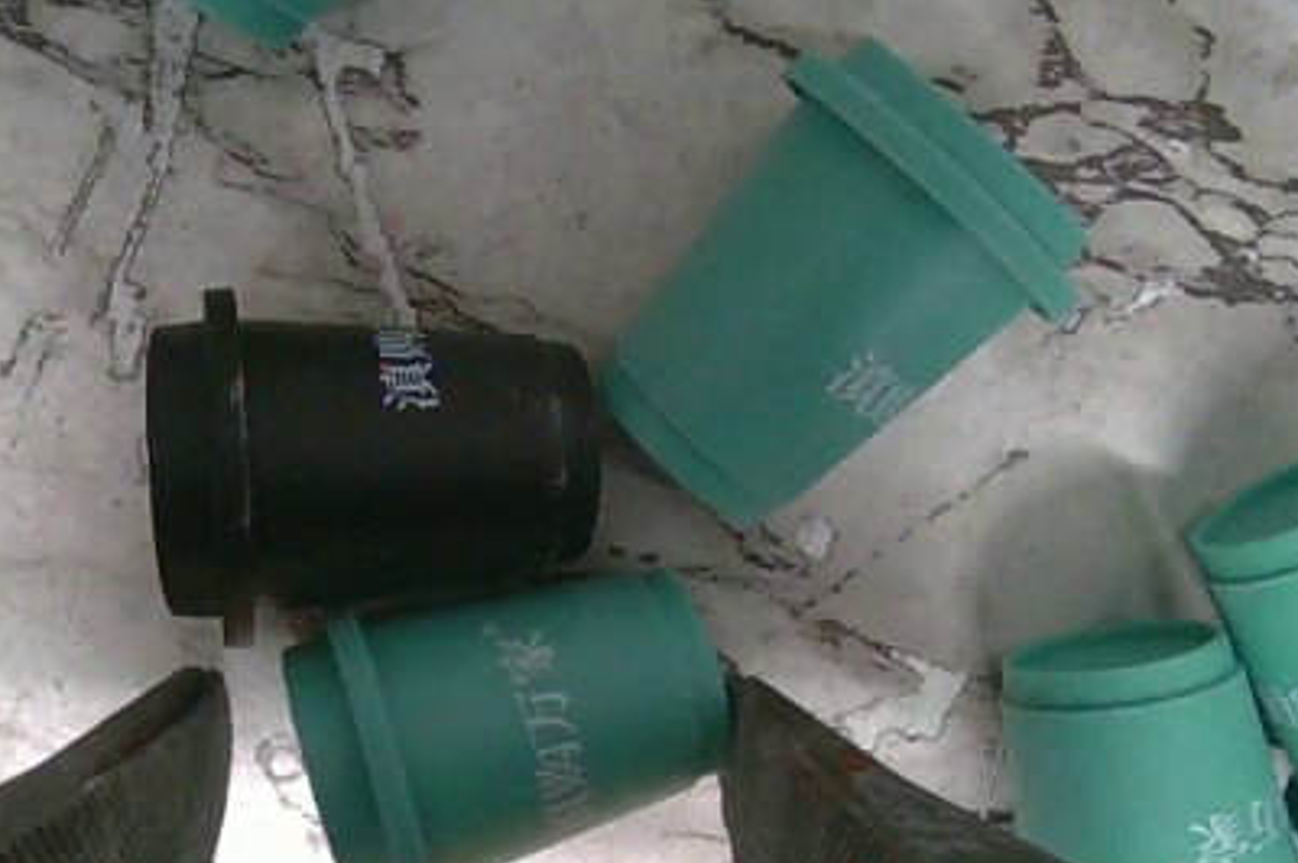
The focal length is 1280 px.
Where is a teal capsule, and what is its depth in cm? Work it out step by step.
Position in the image: (511, 705)
Edges: (320, 804), (696, 607)
Apparent size = sqrt((696 - 320)^2 + (804 - 607)^2) = 424 px
Real size: about 4.4 cm
Depth = focal length * real size / apparent size = 1280 * 4.4 / 424 = 13.3 cm
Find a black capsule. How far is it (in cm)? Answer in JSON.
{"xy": [371, 462], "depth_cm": 11.9}
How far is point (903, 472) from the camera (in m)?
0.151
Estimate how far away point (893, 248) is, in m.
0.115
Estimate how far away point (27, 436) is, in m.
0.148
